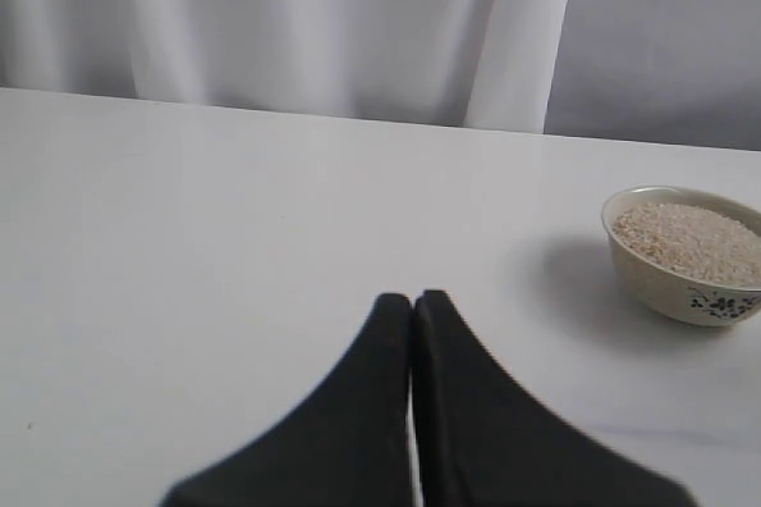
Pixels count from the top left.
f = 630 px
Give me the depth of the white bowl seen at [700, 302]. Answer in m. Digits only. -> 0.382
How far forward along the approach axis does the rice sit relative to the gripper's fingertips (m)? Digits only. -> 0.290
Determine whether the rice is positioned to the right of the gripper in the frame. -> Yes.
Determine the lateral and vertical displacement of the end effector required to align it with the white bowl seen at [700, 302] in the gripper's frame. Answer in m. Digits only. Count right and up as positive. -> 0.175, -0.123
